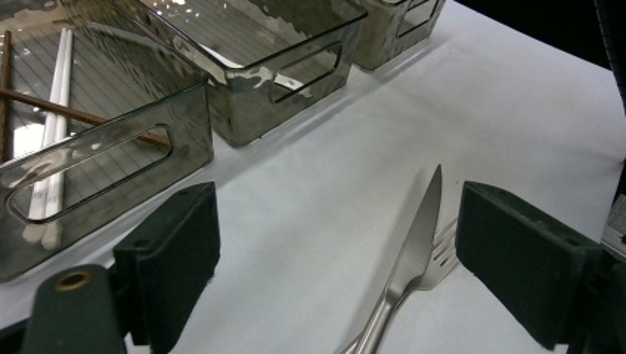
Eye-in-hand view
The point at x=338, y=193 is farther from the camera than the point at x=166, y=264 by 18.7 cm.
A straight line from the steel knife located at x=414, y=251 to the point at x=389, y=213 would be 4.1 cm long.
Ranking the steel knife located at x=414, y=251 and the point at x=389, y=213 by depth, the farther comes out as the point at x=389, y=213.
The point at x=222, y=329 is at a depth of 18.3 cm.
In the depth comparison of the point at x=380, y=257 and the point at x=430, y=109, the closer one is the point at x=380, y=257.
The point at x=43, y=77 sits 28.0 cm from the camera.
